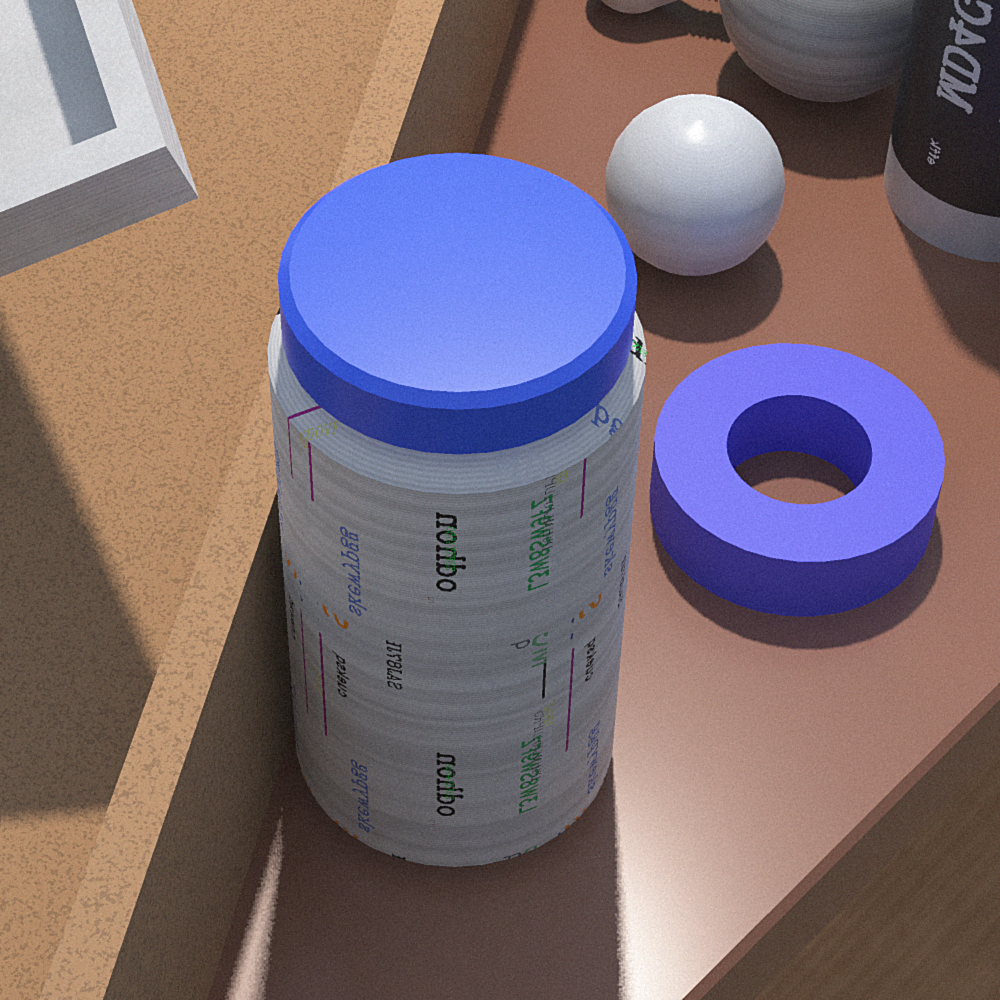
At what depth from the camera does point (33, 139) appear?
1.672 ft

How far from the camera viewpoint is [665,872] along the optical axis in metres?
0.532

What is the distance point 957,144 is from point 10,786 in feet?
0.869

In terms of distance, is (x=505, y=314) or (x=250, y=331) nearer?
(x=505, y=314)

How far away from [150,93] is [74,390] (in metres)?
0.133

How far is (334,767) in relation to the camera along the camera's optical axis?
51.6 cm

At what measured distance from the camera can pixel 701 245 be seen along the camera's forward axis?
0.616 m

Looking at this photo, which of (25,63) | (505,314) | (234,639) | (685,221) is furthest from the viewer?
(685,221)

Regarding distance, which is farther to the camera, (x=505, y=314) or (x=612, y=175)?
(x=612, y=175)

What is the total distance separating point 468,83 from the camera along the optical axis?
643 millimetres

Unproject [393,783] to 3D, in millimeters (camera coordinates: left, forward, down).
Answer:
(20, 506, 54)

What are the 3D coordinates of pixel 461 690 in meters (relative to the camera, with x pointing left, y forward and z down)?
(0.007, 0.480, 0.035)

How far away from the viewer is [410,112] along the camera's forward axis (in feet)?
1.873

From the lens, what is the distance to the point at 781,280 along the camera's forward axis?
2.101 feet

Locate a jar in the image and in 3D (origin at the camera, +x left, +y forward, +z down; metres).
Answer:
(456,500), at (0.007, 0.439, 0.000)

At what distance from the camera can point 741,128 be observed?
0.615 m

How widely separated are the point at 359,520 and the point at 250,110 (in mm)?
248

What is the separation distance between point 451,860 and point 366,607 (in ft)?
0.255
